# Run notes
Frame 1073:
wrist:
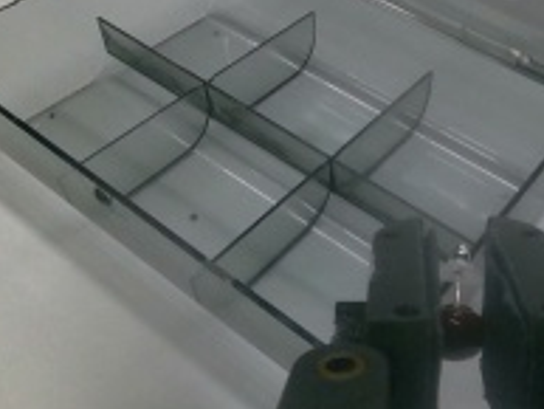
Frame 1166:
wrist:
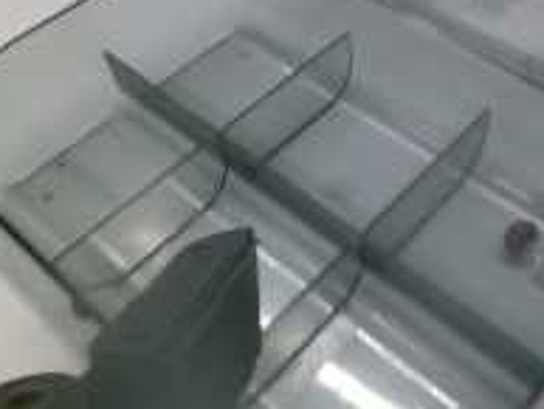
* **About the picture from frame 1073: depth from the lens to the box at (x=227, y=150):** 23.7 cm
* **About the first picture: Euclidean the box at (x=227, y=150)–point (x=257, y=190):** 2.1 cm
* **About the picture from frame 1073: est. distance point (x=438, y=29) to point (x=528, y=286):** 16.1 cm
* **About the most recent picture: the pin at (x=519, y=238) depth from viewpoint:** 17.8 cm
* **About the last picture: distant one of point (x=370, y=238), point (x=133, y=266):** point (x=133, y=266)
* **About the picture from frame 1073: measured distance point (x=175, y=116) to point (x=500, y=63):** 11.7 cm
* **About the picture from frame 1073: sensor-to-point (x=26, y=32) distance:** 24.3 cm
